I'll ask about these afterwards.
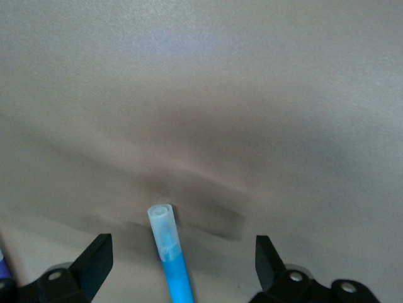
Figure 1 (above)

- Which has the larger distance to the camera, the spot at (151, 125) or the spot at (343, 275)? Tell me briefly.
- Looks like the spot at (343, 275).
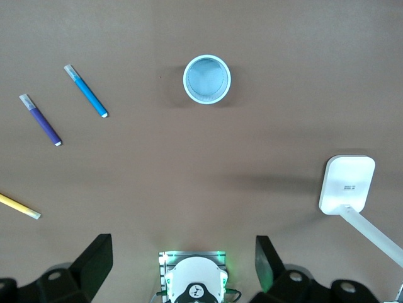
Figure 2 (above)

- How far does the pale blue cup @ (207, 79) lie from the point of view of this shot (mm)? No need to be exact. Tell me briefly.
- 548 mm, roughly.
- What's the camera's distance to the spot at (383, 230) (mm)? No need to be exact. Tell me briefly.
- Roughly 701 mm.
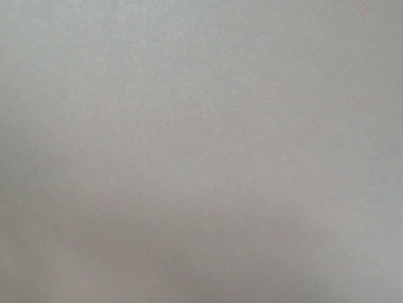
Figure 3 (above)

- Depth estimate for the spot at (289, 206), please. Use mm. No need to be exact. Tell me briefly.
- That's 278 mm.
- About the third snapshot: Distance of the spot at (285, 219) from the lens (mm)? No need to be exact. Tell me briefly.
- 278 mm from the camera.
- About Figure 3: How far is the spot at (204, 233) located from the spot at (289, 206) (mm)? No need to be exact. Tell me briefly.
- My estimate is 49 mm.
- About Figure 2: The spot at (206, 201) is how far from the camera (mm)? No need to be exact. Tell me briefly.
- It's about 657 mm away.
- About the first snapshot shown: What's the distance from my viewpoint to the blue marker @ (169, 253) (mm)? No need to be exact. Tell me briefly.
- 160 mm, roughly.
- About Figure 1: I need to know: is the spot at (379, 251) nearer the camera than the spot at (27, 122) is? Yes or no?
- No
